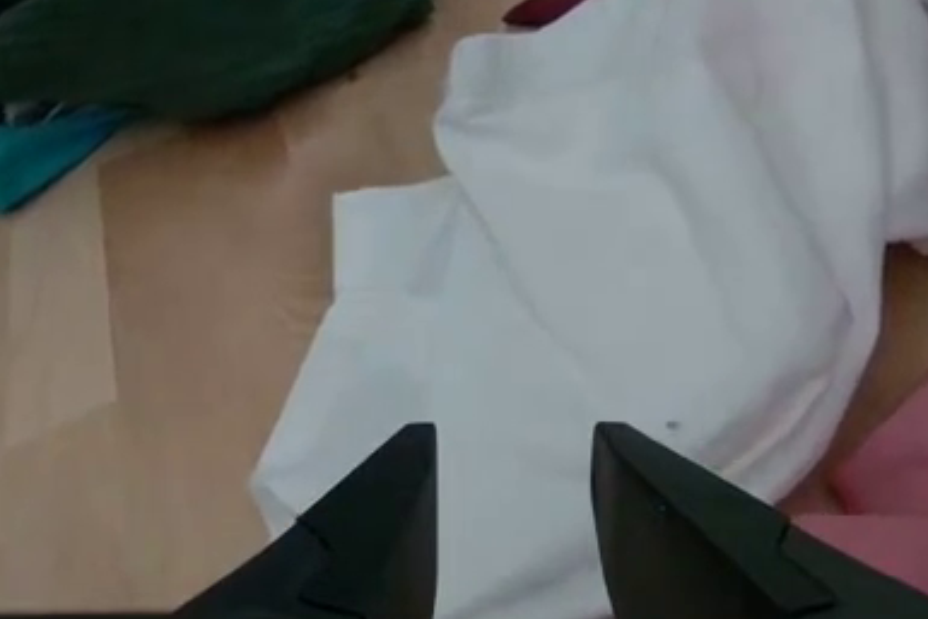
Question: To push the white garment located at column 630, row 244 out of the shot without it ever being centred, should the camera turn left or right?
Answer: left

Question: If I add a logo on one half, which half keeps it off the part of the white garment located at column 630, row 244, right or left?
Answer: left

